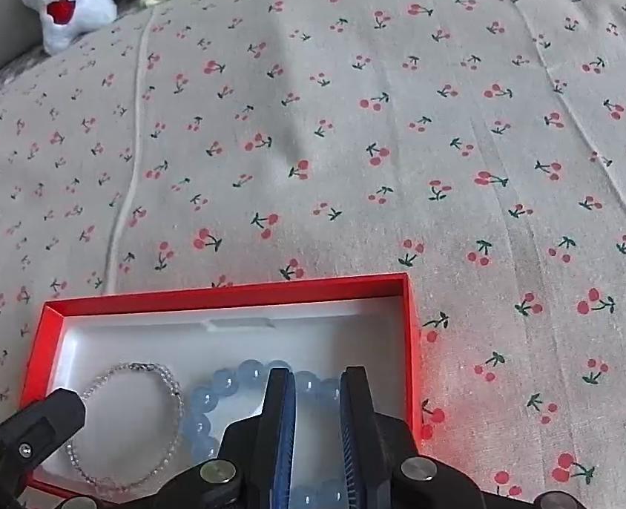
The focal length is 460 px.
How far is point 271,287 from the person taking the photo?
6.80 inches

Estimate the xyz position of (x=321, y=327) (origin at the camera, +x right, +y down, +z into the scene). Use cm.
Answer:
(0.3, 2.8, 17.4)

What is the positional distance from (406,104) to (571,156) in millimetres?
106

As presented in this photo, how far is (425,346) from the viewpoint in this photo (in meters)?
0.20

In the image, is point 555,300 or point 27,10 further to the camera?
point 27,10

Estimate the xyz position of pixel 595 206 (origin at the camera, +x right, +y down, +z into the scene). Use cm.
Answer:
(14.3, -2.5, 20.0)

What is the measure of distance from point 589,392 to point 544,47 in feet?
0.74

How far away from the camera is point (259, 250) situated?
23.9 cm

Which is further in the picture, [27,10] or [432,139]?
[27,10]

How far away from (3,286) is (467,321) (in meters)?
0.33

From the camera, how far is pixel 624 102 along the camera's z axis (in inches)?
8.98

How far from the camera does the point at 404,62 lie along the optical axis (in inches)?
11.19

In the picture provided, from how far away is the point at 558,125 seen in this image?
0.773ft

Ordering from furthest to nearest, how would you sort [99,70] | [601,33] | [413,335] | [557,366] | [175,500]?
[99,70] > [601,33] > [557,366] > [413,335] > [175,500]

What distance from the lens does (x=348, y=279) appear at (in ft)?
0.54

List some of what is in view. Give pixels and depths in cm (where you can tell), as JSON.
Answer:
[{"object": "red box", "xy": [222, 296], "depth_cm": 18.1}, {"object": "silver chain bracelet", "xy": [125, 426]}, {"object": "cherry-print bedspread", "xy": [555, 211], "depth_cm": 20.6}, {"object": "blue bead bracelet", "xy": [222, 404]}]

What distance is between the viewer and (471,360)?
0.19m

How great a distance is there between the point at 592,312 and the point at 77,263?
309 millimetres
